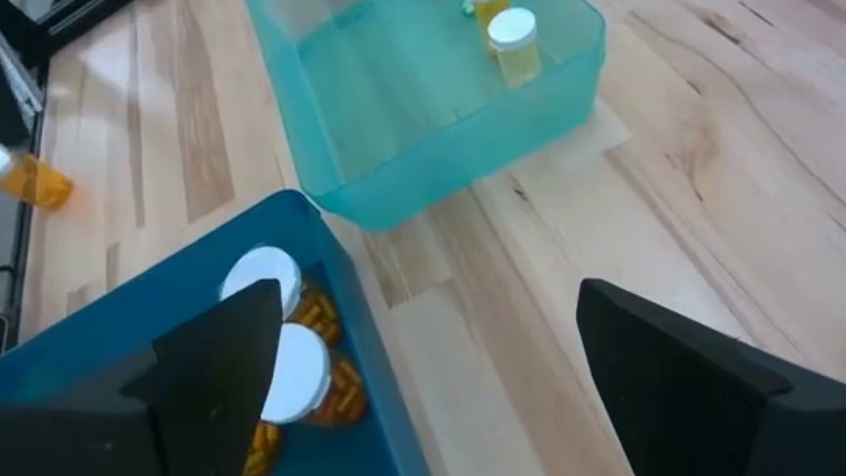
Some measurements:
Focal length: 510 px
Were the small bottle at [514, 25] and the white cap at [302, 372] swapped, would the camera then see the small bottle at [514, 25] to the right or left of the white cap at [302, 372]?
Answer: Left
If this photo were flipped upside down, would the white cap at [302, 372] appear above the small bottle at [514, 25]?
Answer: Yes
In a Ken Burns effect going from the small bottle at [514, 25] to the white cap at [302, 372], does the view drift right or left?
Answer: Left
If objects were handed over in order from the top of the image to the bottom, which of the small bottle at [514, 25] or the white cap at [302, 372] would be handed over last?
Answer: The white cap
